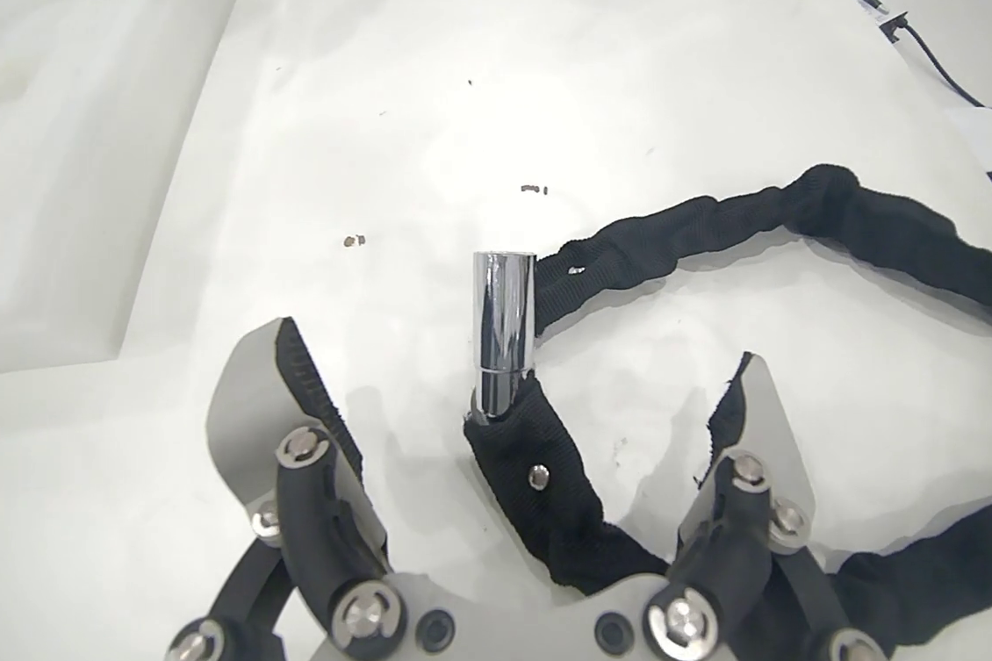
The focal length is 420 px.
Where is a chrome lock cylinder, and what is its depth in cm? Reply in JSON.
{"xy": [506, 323], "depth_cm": 12.0}
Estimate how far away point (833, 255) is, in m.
0.166
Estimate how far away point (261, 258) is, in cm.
17.9
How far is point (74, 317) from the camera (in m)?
0.149
